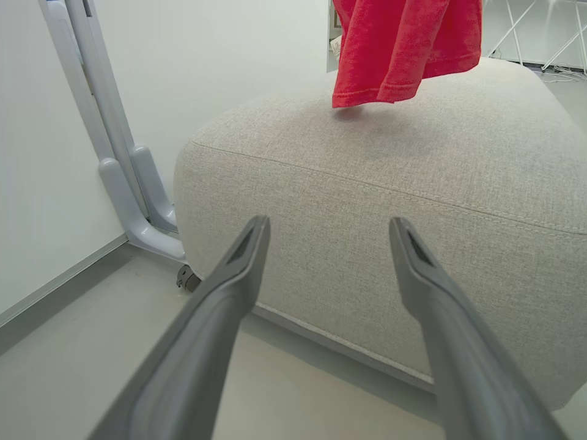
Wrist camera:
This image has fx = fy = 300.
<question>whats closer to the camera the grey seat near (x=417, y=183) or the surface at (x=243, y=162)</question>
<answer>The grey seat near (x=417, y=183)</answer>
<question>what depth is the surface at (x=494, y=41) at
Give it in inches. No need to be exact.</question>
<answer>Roughly 89in</answer>
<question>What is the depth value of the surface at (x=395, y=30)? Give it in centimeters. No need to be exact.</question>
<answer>Roughly 29cm</answer>
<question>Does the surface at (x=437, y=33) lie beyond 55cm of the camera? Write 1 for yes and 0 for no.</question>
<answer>0</answer>
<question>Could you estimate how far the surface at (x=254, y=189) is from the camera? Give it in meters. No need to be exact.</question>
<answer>Roughly 0.34m</answer>
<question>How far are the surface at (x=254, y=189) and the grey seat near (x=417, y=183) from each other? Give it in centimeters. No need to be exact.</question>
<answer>Roughly 17cm</answer>
